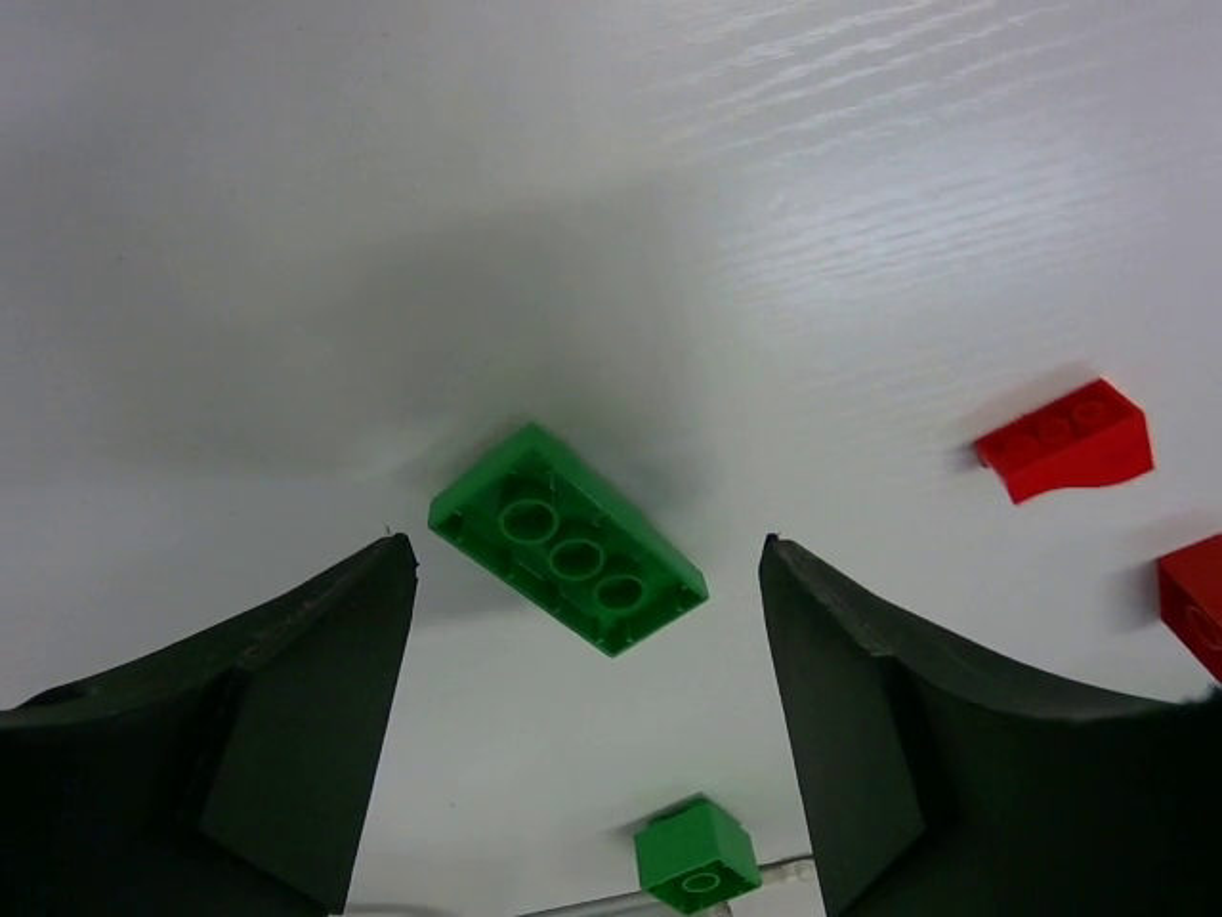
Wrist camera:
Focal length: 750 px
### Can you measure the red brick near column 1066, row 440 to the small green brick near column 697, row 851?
around 17.5 cm

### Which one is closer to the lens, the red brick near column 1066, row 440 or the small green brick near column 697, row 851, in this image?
the red brick

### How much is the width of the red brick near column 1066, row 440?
around 2.1 cm

